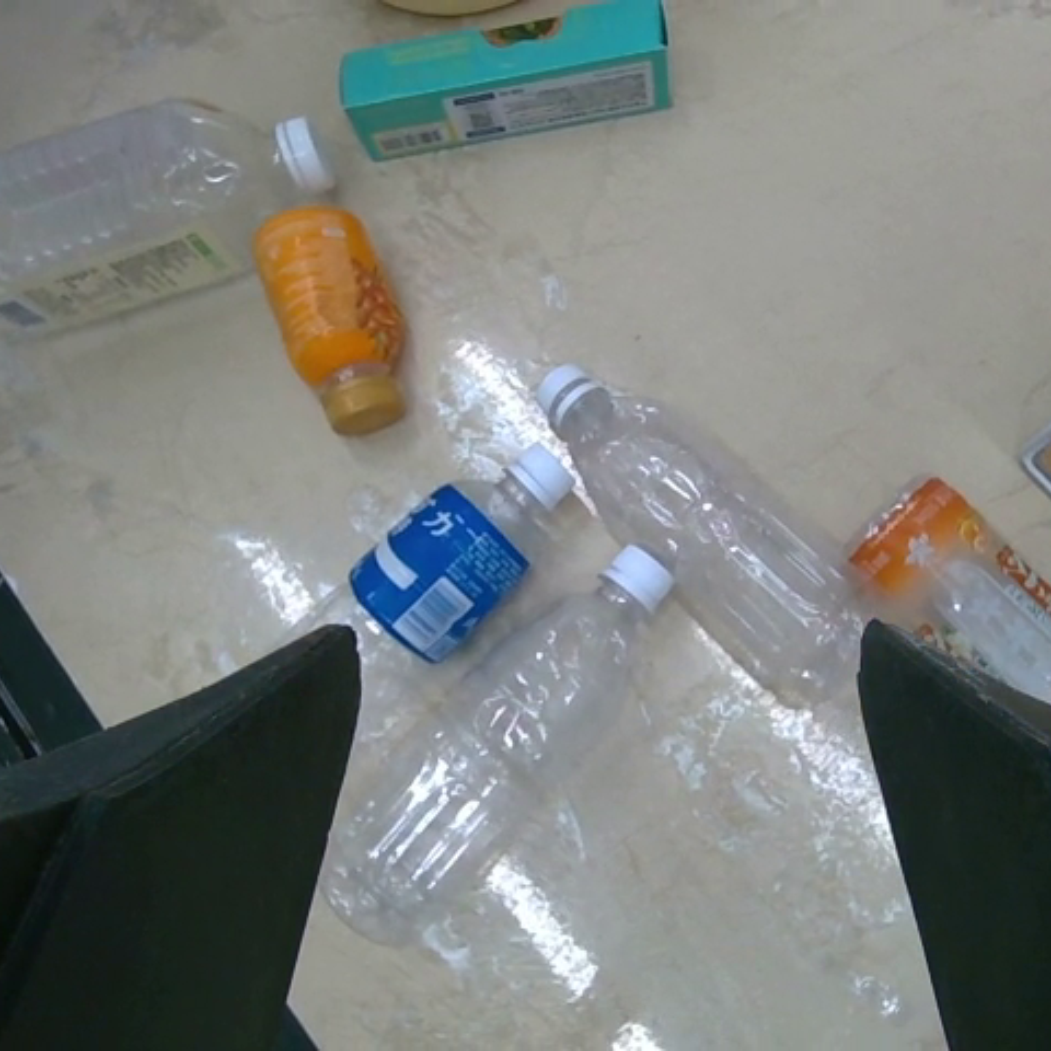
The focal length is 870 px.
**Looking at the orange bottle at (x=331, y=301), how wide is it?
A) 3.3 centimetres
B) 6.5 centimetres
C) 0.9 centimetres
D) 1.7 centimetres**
B) 6.5 centimetres

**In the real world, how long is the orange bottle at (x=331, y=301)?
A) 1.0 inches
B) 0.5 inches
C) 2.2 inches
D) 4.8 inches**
D) 4.8 inches

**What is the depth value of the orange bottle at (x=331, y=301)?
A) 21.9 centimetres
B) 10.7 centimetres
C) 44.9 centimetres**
C) 44.9 centimetres

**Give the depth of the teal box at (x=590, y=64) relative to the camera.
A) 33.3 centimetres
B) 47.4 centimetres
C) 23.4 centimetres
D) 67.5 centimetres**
B) 47.4 centimetres

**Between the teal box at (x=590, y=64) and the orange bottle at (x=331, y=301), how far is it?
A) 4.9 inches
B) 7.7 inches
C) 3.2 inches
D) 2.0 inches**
B) 7.7 inches

